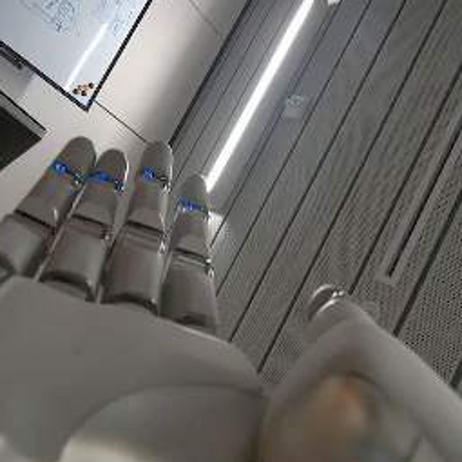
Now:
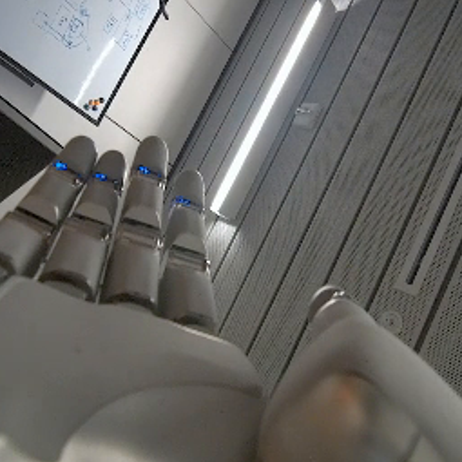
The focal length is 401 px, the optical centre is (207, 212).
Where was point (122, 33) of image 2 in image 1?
[113, 18]
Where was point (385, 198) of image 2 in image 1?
[368, 191]
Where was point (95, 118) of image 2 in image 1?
[84, 104]
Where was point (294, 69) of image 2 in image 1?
[285, 61]
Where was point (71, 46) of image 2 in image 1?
[61, 29]
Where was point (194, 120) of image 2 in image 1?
[185, 109]
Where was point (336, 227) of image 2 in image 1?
[320, 219]
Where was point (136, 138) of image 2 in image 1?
[128, 127]
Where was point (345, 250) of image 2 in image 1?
[328, 242]
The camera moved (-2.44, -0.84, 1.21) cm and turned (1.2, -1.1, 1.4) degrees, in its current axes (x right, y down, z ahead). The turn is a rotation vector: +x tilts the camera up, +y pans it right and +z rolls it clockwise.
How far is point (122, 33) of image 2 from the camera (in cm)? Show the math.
Match in image 1: (113, 18)
Lens distortion: small, but non-square pixels can throw off triangulation
Depth ≈ 215.2 cm
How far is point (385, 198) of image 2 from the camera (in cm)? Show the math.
Match in image 1: (368, 191)
Lens distortion: small
With the camera's turn undone = (368, 191) rotated by (-1.2, 1.1, -1.4) degrees = (376, 195)
Shift in x = 376 - 385 = -9 px, too small to triangulate
Depth ≈ 157.7 cm
